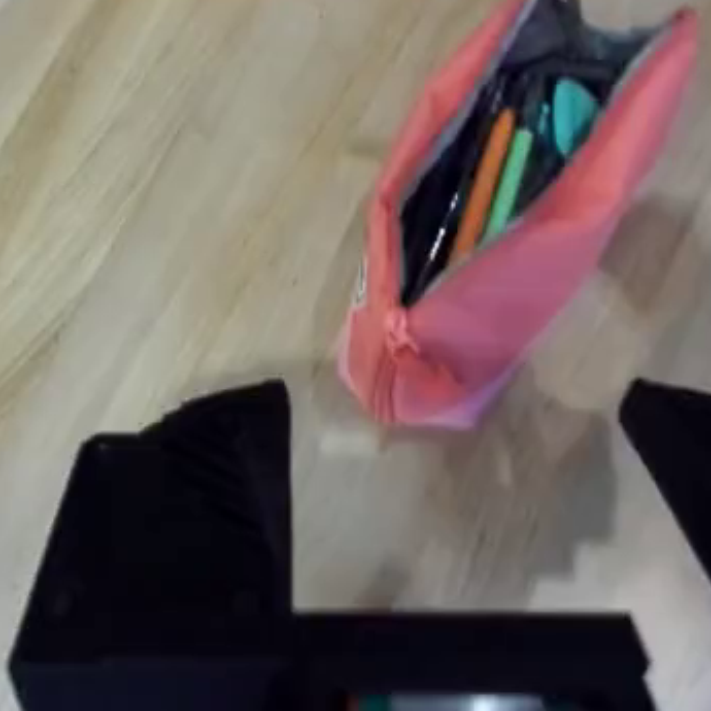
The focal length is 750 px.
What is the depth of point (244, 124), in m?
0.43
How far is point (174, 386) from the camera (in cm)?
40.9
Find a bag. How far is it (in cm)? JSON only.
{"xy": [431, 349], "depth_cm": 31.5}
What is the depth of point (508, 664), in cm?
10.1
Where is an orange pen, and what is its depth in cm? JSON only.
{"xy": [501, 134], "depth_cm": 36.0}
